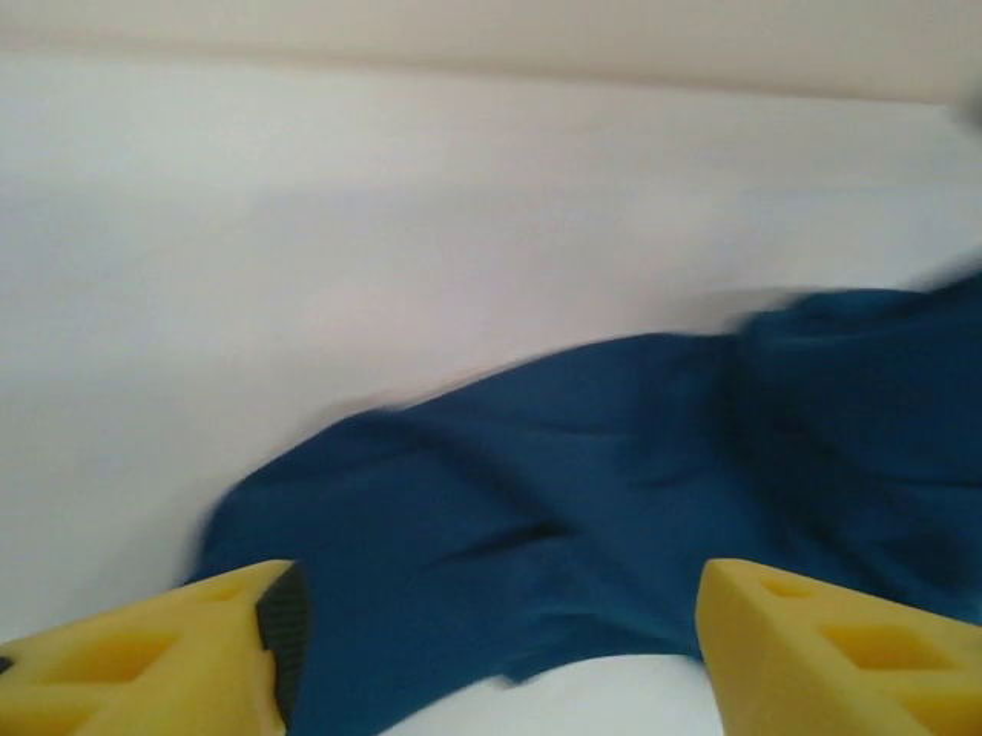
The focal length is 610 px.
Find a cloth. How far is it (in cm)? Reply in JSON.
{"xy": [519, 525], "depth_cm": 26.2}
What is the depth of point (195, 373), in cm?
30.0
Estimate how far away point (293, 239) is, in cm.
35.9
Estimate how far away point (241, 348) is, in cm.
31.3
